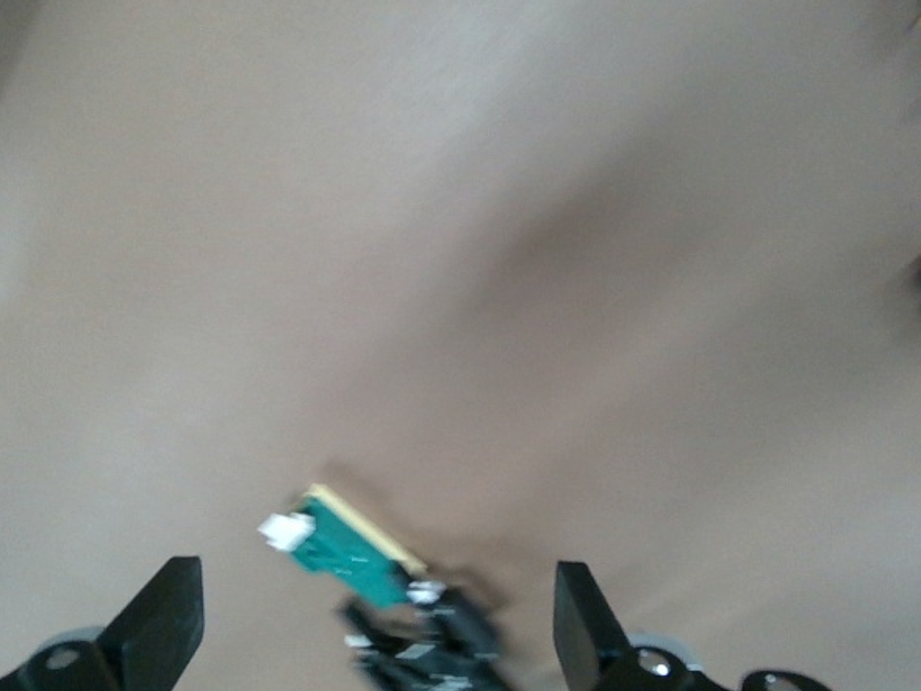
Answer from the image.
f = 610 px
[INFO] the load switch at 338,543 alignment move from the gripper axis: 0.055 metres to the left and 0.127 metres down
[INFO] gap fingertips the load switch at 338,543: 0.335 metres
